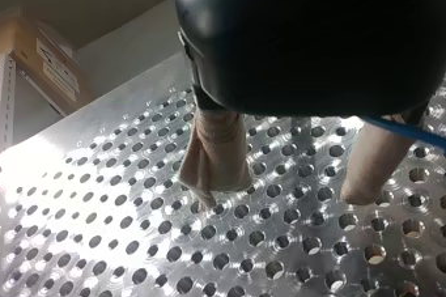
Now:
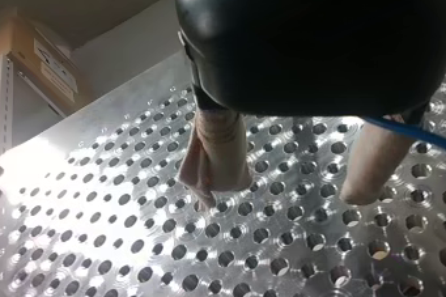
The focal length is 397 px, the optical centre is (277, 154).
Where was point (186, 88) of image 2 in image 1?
[185, 89]
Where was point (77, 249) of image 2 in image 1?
[72, 249]
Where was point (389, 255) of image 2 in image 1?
[385, 260]
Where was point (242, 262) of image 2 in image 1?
[237, 265]
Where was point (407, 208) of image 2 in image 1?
[404, 213]
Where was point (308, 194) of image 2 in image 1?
[304, 197]
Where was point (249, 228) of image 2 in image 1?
[244, 230]
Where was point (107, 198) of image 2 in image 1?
[104, 198]
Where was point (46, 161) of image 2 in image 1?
[44, 160]
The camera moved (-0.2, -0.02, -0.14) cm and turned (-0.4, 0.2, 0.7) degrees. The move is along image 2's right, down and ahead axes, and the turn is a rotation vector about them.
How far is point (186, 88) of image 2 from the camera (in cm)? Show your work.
Match in image 1: (185, 89)
Lens distortion: small
Corrected for the turn = (185, 89) rotated by (0.4, -0.2, -0.7) degrees = (183, 87)
Shift in x = 183 - 186 = -3 px, too small to triangulate
Estimated depth: about 30.3 cm
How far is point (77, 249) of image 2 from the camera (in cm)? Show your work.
Match in image 1: (72, 249)
Lens distortion: small
Corrected for the turn = (72, 249) rotated by (0.4, -0.2, -0.7) degrees = (72, 249)
Shift in x = 72 - 77 = -5 px, too small to triangulate
Estimated depth: about 23.0 cm
